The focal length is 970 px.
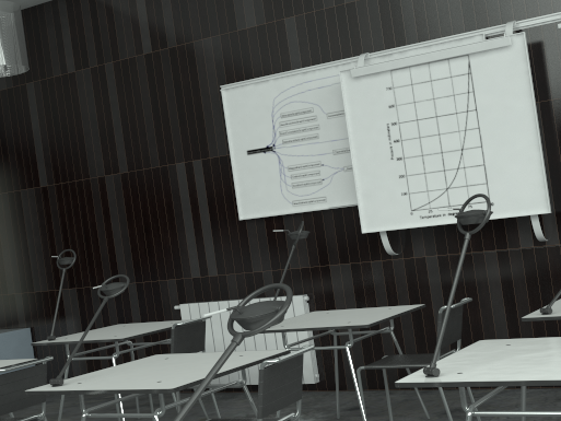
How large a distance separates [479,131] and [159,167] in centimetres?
254

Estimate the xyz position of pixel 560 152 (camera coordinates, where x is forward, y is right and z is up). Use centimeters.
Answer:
(605, 168, 35)

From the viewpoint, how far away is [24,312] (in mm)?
8142

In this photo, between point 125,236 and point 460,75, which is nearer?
point 460,75

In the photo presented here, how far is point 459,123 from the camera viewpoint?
20.0 feet

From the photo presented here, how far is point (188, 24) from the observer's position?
727cm

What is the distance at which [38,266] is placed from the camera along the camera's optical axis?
316 inches

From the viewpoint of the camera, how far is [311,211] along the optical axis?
6.84 m

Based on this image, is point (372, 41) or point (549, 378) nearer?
point (549, 378)

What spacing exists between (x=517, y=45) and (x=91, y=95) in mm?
3413

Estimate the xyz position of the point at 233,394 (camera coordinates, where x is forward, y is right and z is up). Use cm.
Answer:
(714, -35, -136)

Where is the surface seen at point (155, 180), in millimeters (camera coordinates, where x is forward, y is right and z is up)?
(7439, -962, 229)

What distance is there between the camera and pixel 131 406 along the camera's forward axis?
7048mm

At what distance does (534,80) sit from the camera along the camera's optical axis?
20.1ft

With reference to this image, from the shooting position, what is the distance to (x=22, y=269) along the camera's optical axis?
813 centimetres

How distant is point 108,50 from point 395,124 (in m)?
2.57

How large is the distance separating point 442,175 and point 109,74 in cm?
290

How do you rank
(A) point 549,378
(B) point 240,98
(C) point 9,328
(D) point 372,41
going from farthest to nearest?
(C) point 9,328, (B) point 240,98, (D) point 372,41, (A) point 549,378

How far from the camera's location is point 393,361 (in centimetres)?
516

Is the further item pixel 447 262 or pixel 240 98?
pixel 240 98

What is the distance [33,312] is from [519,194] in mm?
4240

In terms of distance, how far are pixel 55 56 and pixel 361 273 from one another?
317 cm

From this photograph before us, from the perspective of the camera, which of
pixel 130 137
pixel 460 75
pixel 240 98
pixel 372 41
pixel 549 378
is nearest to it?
pixel 549 378
